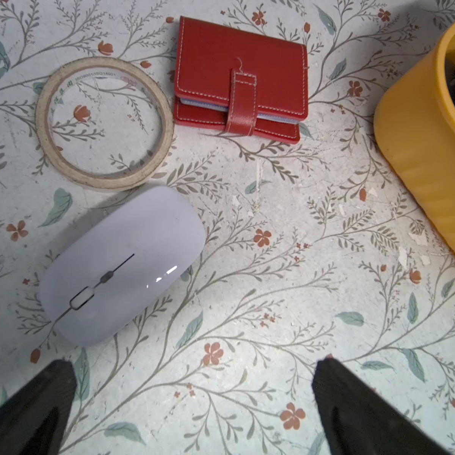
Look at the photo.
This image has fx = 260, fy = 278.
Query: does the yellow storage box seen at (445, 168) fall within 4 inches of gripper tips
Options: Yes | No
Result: No
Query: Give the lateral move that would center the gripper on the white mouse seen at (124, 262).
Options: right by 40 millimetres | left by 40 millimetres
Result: left by 40 millimetres
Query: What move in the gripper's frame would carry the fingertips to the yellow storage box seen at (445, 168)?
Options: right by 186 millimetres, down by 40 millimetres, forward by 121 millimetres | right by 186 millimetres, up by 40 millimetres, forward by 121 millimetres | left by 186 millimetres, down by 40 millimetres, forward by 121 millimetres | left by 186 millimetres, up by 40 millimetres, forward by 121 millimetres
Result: right by 186 millimetres, up by 40 millimetres, forward by 121 millimetres
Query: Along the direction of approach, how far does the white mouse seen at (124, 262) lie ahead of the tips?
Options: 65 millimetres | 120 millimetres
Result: 65 millimetres
